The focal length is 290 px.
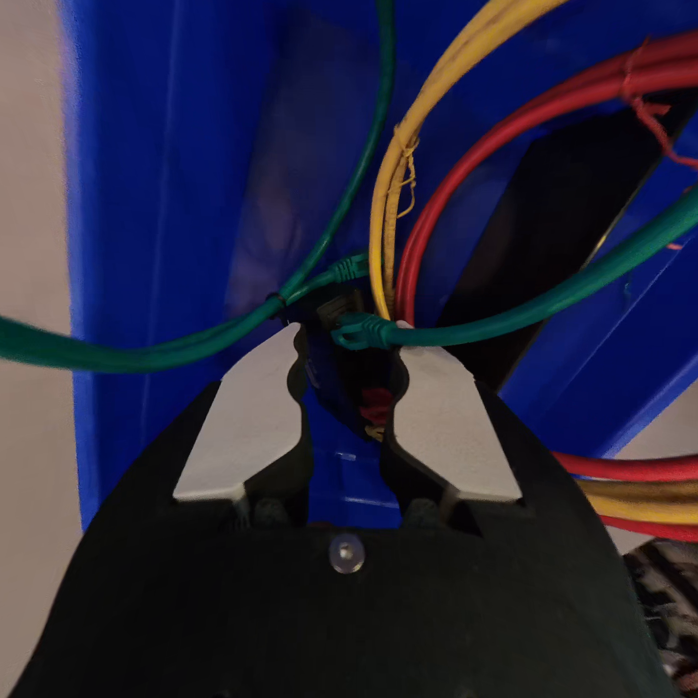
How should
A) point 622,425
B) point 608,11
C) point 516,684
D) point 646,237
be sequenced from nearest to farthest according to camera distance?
point 516,684
point 646,237
point 608,11
point 622,425

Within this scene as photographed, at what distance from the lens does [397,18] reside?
0.11 m

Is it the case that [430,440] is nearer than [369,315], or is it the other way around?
[430,440]

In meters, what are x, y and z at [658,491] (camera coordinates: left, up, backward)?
(-0.091, -0.042, -0.086)

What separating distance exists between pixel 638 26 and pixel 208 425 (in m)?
0.17

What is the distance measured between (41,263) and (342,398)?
0.573 feet

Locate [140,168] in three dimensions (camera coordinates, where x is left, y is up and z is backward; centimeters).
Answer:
(6.1, 5.3, -8.5)

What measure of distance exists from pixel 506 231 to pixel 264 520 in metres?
0.16

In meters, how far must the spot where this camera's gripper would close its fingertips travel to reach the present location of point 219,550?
0.11

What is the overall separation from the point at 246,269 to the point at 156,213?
6.8 centimetres

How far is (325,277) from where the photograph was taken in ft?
0.48

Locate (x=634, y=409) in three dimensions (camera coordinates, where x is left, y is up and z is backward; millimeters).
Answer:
(-184, -39, -189)

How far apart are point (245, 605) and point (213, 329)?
0.315 ft

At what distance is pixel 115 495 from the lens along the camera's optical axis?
0.201ft

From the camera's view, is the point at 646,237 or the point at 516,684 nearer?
the point at 516,684

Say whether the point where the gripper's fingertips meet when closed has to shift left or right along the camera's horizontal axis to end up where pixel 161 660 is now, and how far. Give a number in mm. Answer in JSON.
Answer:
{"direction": "left", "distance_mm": 25}

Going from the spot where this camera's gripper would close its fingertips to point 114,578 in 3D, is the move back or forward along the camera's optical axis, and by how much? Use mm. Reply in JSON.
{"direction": "back", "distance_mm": 93}

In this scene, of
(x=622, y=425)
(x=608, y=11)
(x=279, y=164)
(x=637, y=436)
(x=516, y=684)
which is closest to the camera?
(x=516, y=684)

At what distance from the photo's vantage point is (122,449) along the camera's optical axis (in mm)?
120

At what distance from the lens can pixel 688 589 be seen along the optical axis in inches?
55.17

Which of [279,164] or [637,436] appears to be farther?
[637,436]

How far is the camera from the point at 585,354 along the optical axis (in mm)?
221

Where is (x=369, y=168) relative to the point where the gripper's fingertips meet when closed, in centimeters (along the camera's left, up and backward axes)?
(-1.0, 8.1, -0.5)

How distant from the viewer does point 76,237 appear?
0.07 m

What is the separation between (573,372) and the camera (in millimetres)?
227

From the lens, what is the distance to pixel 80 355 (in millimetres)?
61

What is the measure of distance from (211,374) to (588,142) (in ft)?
0.71
